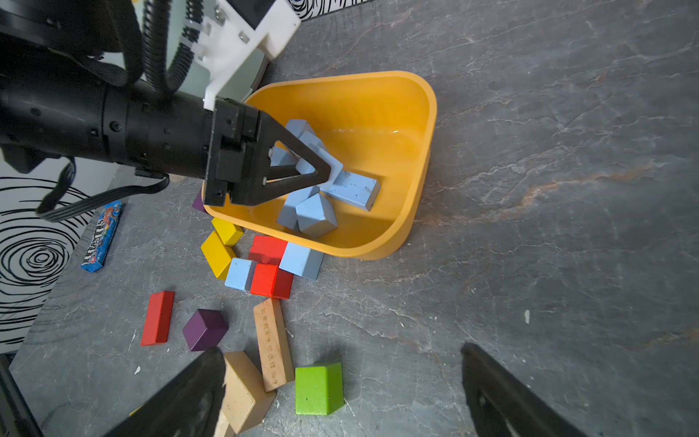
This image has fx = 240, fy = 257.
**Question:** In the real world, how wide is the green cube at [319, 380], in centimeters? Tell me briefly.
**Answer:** The green cube at [319, 380] measures 3.8 centimeters across.

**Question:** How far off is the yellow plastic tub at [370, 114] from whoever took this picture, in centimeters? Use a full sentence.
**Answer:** Along the camera's viewing axis, the yellow plastic tub at [370, 114] is 27.2 centimeters out.

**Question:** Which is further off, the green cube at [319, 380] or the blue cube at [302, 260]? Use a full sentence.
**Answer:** Of the pair the green cube at [319, 380] and the blue cube at [302, 260], the one farther out is the blue cube.

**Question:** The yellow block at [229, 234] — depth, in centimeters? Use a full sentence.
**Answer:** Measured from the camera, the yellow block at [229, 234] is 31.6 centimeters away.

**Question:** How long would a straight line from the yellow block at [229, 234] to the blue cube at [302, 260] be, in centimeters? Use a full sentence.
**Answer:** Between the yellow block at [229, 234] and the blue cube at [302, 260], the distance is 13.4 centimeters.

